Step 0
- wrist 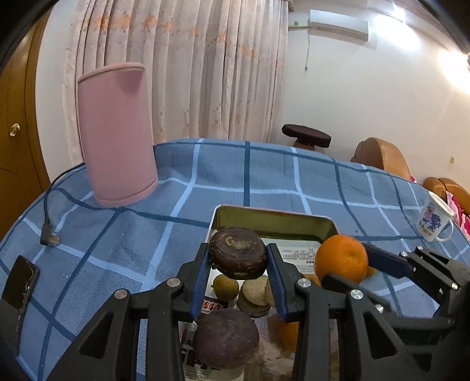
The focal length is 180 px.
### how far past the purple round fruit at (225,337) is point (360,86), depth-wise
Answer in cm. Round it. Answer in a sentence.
The depth of point (360,86) exceeds that of the purple round fruit at (225,337) by 147 centimeters.

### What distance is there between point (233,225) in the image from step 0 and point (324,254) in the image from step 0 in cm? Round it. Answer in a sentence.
Measured in 3D, the distance from point (233,225) in the image from step 0 to point (324,254) in the image from step 0 is 13 centimeters.

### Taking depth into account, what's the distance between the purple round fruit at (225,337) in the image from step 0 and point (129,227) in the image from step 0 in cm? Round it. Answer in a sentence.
Measured point to point, the purple round fruit at (225,337) in the image from step 0 and point (129,227) in the image from step 0 are 20 centimeters apart.

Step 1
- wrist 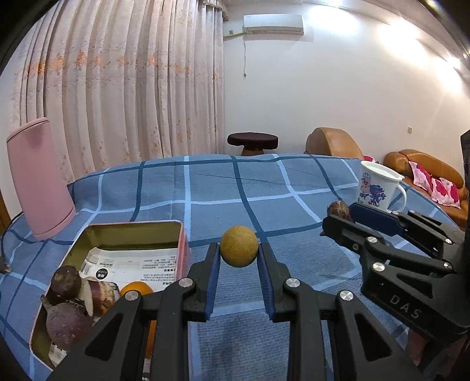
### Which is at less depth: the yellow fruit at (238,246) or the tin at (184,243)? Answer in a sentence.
Of the yellow fruit at (238,246) and the tin at (184,243), the camera is closer to the yellow fruit.

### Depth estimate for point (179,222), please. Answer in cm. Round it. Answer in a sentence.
The depth of point (179,222) is 20 centimeters.

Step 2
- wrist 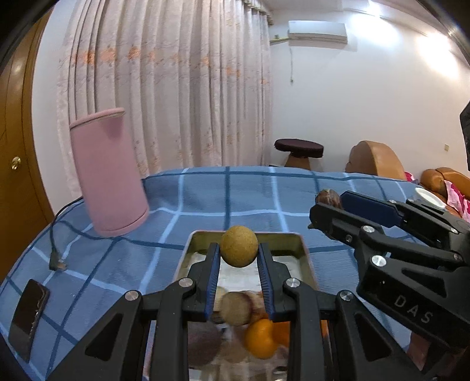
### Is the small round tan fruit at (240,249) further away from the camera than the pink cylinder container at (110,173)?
no

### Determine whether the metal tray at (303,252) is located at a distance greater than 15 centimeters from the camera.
yes

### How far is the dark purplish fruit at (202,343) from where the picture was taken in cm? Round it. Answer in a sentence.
Seen from the camera, the dark purplish fruit at (202,343) lies at a depth of 11 centimeters.

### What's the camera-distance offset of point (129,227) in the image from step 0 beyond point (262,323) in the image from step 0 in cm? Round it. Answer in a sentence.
The depth of point (129,227) in the image from step 0 exceeds that of point (262,323) in the image from step 0 by 8 centimeters.

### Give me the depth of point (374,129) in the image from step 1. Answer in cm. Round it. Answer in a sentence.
The z-distance from the camera to point (374,129) in the image from step 1 is 181 centimeters.

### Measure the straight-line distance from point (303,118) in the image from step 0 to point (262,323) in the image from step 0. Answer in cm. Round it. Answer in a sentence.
Point (262,323) in the image from step 0 lies at a distance from point (303,118) in the image from step 0 of about 259 centimeters.

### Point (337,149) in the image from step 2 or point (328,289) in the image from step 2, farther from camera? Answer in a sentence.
Given point (337,149) in the image from step 2 and point (328,289) in the image from step 2, the farther one from the lens is point (337,149) in the image from step 2.

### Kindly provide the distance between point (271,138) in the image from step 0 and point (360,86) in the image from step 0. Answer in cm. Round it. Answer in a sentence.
The real-world distance between point (271,138) in the image from step 0 and point (360,86) in the image from step 0 is approximately 151 centimeters.

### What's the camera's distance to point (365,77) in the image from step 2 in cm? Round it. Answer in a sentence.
Relative to the camera, point (365,77) in the image from step 2 sits at a depth of 147 centimeters.

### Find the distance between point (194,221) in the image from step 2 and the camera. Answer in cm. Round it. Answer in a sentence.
The camera's distance to point (194,221) in the image from step 2 comes out to 34 centimeters.

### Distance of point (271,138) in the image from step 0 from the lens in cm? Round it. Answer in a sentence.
Measured from the camera, point (271,138) in the image from step 0 is 236 centimeters away.

